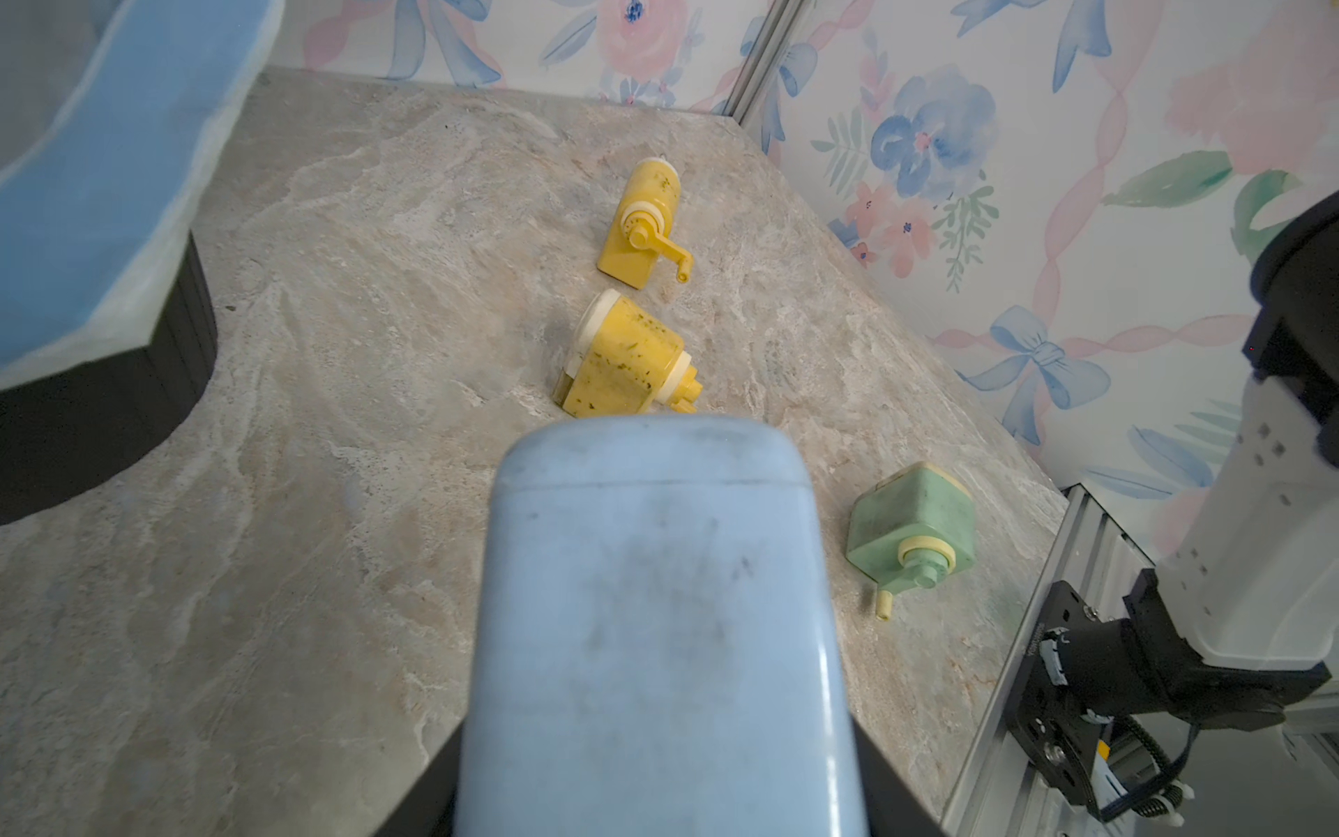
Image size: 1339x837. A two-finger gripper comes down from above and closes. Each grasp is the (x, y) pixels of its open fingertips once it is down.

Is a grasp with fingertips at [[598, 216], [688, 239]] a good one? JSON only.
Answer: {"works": true}

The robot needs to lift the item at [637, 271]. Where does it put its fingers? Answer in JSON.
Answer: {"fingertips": [[608, 220], [680, 236]]}

